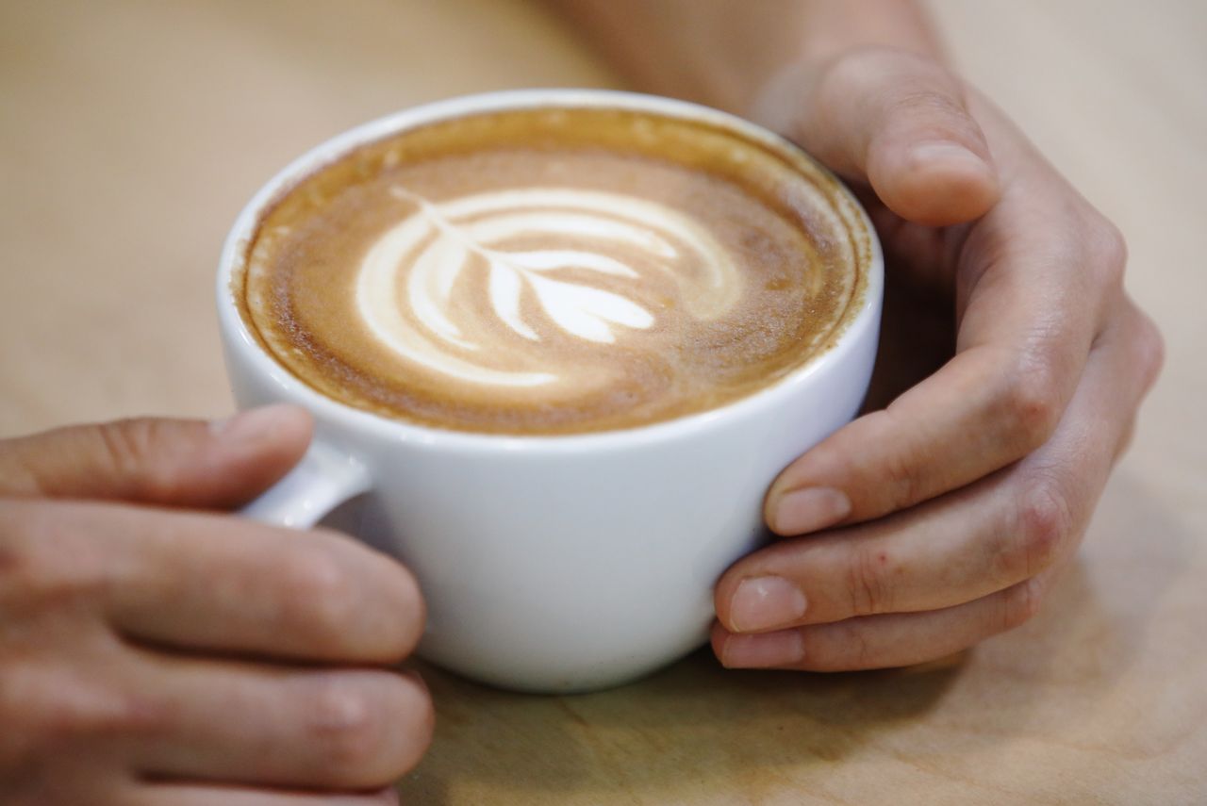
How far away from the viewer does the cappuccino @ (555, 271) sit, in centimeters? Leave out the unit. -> 28.7
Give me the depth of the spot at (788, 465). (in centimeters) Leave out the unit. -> 25.0
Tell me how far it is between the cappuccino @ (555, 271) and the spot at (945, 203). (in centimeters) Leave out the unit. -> 6.5
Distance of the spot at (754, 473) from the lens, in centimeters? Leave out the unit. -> 24.5
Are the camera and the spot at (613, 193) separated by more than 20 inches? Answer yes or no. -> No.
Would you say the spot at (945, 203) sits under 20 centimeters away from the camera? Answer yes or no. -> No.
